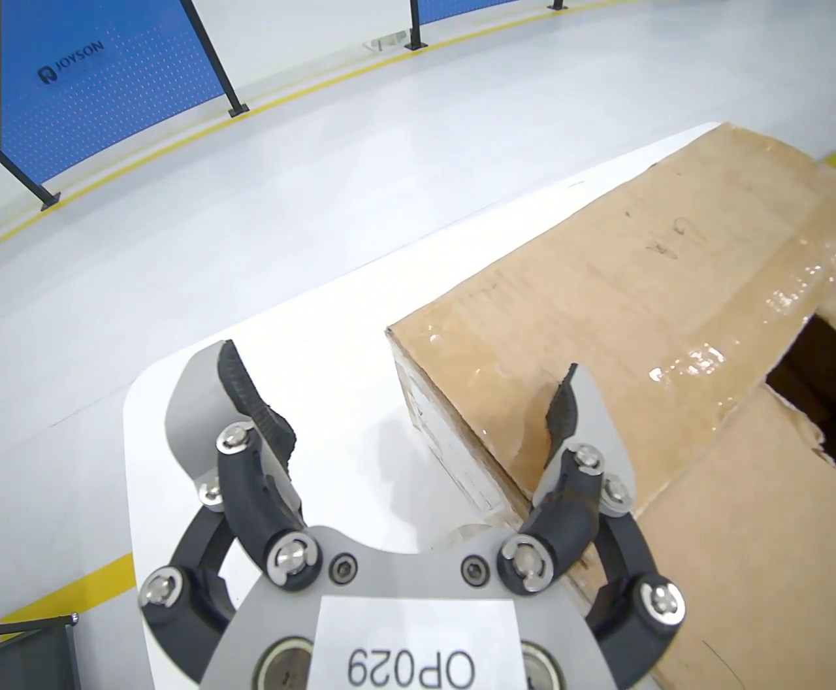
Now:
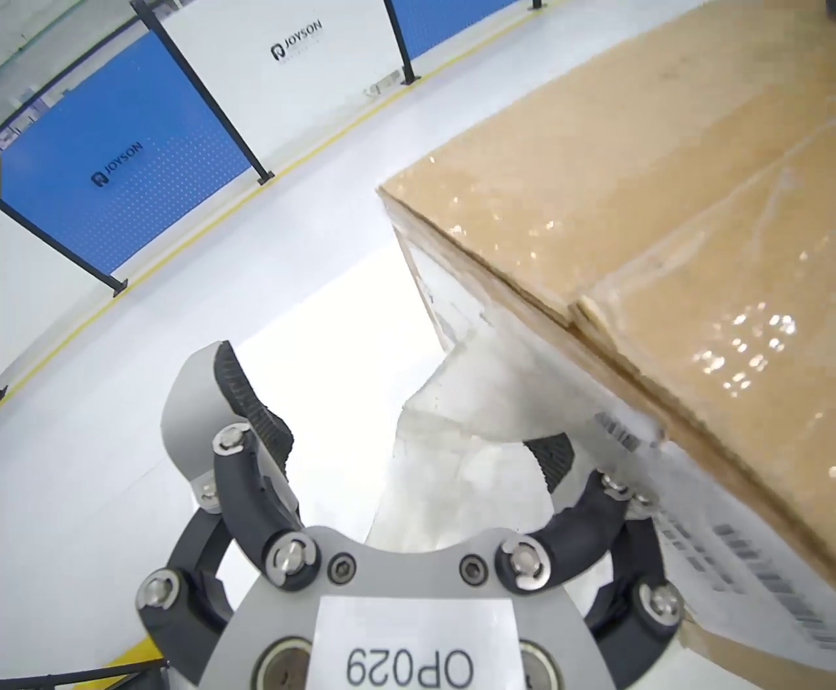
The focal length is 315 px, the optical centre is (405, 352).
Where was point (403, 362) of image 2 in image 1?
[367, 409]
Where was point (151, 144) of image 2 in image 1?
[114, 46]
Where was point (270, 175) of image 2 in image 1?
[244, 108]
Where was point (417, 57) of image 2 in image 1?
[428, 24]
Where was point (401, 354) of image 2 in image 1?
[366, 400]
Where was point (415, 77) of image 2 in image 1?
[421, 44]
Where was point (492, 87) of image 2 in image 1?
[496, 80]
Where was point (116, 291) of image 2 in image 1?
[45, 205]
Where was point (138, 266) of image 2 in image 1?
[75, 181]
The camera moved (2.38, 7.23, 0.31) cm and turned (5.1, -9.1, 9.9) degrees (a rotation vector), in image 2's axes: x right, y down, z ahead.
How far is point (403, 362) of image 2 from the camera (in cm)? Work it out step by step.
Match in image 1: (367, 409)
Lens distortion: small
With the camera's turn undone = (367, 409) rotated by (-5.1, 9.1, -9.9) degrees = (430, 440)
Parallax in y = 440 - 362 = 78 px
Pixels from centre = 440 - 352 = 88 px
Depth = (focal length · move down - pixels from centre · move ahead) / parallax = (315 · 7.23 - 88 · 0.31) / 78 = (2277.45 - 27.28) / 78 = 2250.17 / 78 = 28.8 cm
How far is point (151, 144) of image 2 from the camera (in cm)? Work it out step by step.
Match in image 1: (114, 46)
Lens distortion: too large to triangulate
Estimated depth ≈ 196.7 cm
